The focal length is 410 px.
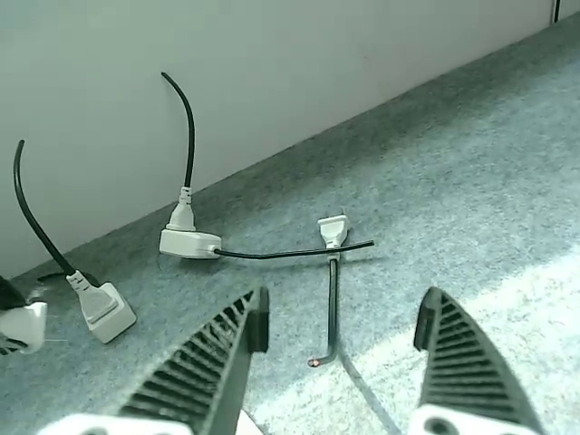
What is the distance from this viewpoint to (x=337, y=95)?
0.441 m

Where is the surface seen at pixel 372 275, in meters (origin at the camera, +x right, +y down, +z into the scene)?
(0.047, 0.037, 0.268)

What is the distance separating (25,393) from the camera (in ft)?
0.981

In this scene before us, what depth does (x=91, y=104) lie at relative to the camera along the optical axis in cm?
38.3

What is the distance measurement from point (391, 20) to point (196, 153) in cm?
24.2

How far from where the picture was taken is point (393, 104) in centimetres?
44.7

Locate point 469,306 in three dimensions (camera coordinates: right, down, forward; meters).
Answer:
(0.093, 0.049, 0.225)

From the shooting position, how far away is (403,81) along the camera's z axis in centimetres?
45.3

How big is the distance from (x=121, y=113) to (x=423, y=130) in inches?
11.32

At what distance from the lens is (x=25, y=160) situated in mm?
392

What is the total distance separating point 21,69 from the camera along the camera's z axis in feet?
1.156

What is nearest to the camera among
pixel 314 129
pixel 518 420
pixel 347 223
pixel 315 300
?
pixel 518 420

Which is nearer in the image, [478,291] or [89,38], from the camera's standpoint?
[478,291]

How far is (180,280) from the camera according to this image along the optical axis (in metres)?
0.338

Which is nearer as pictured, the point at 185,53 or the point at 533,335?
the point at 533,335

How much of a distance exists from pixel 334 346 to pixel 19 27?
1.174ft

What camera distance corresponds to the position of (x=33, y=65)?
13.92 inches

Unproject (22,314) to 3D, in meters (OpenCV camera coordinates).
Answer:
(-0.134, 0.046, 0.197)

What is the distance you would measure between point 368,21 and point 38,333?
0.383 metres

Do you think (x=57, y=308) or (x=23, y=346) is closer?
(x=23, y=346)

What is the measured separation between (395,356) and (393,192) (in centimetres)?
14.6

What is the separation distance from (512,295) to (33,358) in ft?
1.156

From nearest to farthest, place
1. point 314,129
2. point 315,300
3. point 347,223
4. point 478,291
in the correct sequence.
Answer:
point 478,291 < point 315,300 < point 347,223 < point 314,129
